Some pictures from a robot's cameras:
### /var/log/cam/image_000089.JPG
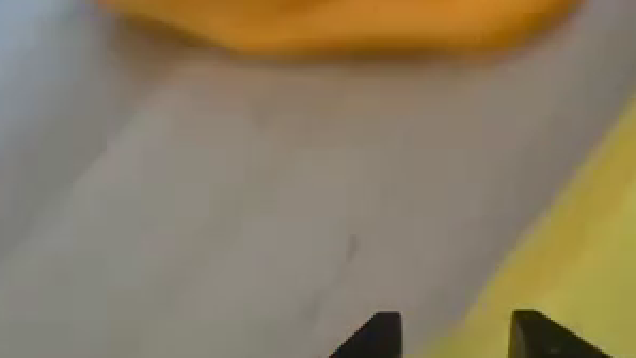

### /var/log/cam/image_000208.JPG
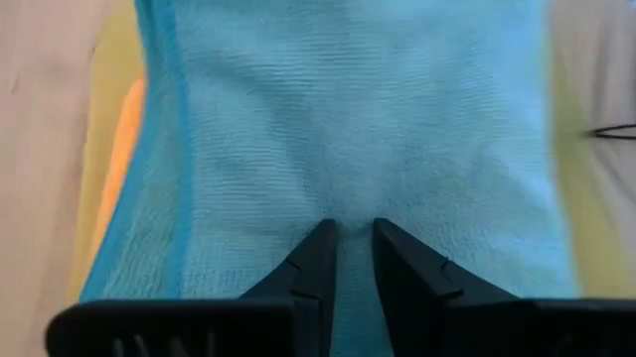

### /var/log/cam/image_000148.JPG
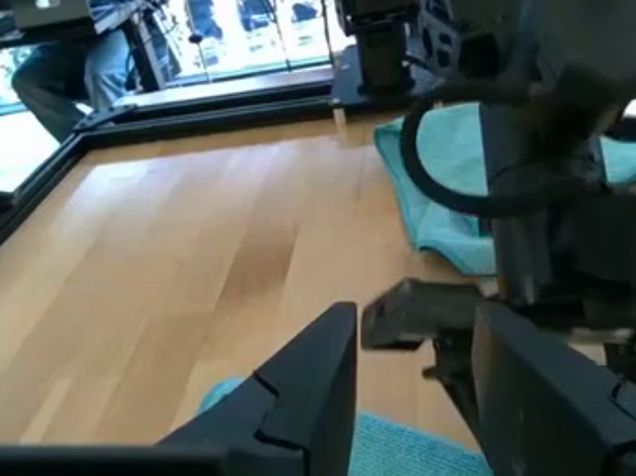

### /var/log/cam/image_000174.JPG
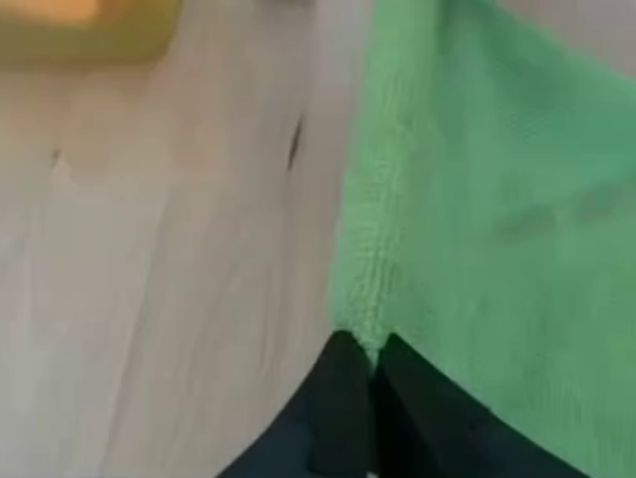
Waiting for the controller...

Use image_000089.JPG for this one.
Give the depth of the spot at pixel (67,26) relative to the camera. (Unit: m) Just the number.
0.211

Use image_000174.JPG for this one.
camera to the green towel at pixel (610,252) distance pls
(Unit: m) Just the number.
0.184

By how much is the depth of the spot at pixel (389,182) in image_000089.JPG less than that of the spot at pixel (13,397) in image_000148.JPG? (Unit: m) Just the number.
0.237

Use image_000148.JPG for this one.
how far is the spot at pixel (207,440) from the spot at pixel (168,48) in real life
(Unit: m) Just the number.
2.632

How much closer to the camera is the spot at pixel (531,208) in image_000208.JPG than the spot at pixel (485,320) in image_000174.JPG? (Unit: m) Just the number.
0.056

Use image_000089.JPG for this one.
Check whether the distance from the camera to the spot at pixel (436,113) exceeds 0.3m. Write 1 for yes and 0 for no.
0

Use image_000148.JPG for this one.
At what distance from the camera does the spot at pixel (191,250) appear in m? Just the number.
0.503

